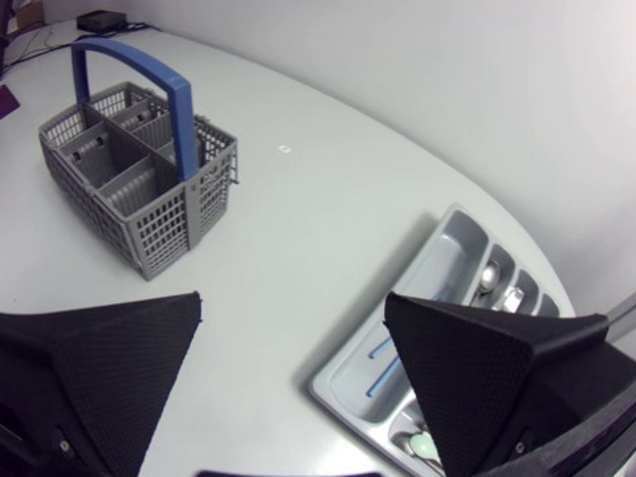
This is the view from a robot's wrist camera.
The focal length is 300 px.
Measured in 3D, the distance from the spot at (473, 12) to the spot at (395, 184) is 39cm.
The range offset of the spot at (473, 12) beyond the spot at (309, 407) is 13cm.
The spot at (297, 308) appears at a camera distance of 33cm.
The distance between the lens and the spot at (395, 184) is 52cm.
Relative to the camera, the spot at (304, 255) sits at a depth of 38cm.
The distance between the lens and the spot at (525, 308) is 39cm.
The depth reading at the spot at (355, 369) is 31cm.
